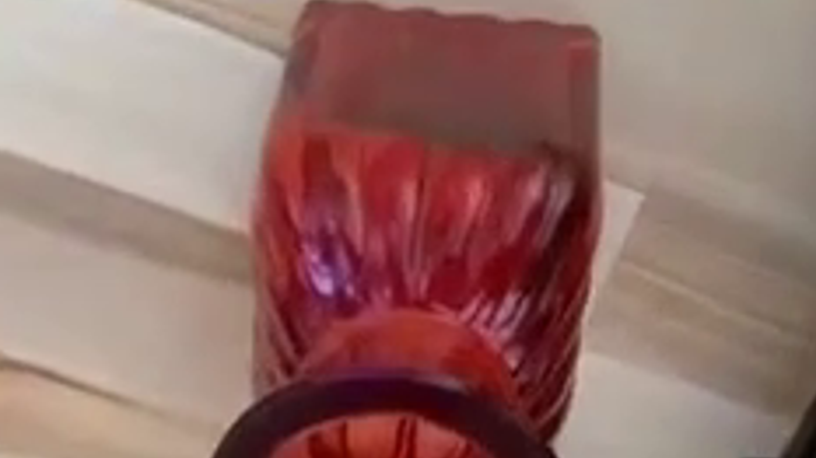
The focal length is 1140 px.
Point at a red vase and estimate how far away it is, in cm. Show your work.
Location: (425, 232)
Edge pixels: (257, 317), (577, 350)
Size in pixels = √((577 - 257)² + (350 - 317)²) = 322 px
Physical size ≈ 4.1 cm
Distance = focal length · physical size / size in pixels = 1140 · 4.1 / 322 = 14.5 cm
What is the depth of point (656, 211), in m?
0.216
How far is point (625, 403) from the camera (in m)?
0.237
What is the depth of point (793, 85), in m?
0.203
